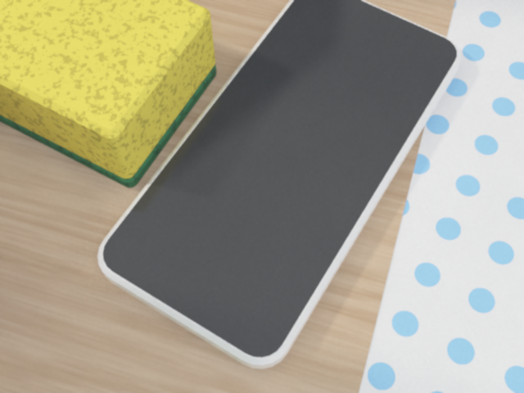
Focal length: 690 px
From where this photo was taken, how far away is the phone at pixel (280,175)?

Roughly 0.242 m

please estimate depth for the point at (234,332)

Roughly 0.217 m

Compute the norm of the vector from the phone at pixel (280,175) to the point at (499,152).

Roughly 0.083 m

